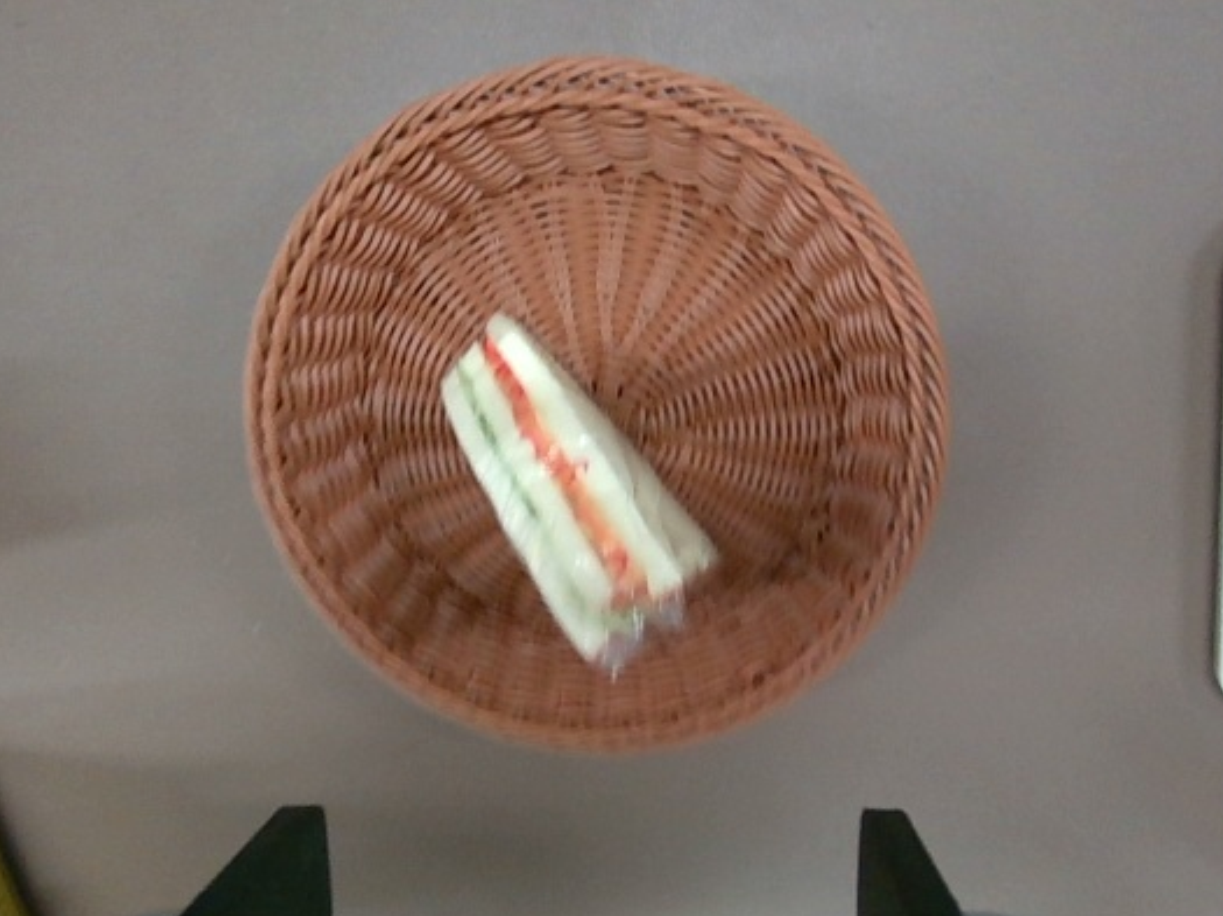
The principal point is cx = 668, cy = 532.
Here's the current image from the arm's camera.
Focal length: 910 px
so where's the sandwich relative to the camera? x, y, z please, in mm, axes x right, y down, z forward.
(-37, -17, 343)
